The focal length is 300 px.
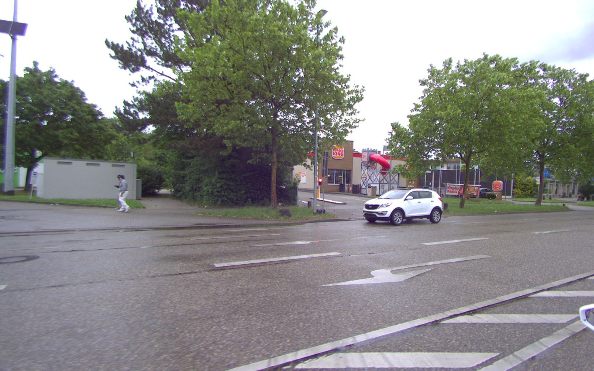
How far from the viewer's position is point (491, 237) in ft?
30.8

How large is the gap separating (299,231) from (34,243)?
6.96 metres

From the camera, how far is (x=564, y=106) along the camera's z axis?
27.6 m

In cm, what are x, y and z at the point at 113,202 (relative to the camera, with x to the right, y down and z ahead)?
(-1020, 81, 1672)

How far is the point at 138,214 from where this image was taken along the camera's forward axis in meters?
13.7

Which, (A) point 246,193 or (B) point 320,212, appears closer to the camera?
(B) point 320,212

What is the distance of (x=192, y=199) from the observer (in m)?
21.8

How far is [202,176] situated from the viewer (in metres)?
20.3

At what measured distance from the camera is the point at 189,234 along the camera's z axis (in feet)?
30.8

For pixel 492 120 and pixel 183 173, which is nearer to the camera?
pixel 492 120

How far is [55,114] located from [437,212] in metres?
30.2

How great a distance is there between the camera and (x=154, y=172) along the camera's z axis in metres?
28.8

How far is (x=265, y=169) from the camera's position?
20.7m

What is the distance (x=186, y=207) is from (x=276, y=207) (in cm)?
524

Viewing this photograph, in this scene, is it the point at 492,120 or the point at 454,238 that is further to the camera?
the point at 492,120

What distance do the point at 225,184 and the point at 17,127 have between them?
17369 millimetres

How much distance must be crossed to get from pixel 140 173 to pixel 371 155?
23618 mm

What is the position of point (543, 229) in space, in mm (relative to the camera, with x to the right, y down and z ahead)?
(9153, 1520, 11405)

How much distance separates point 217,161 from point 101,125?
15.4 meters

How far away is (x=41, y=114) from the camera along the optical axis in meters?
23.6

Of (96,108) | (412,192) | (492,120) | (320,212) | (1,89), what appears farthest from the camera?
(96,108)

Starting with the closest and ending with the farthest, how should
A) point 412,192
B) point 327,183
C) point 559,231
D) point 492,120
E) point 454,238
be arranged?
point 454,238 → point 559,231 → point 412,192 → point 492,120 → point 327,183

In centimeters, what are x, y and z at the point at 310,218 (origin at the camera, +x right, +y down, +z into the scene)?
(53, 143, 1481)
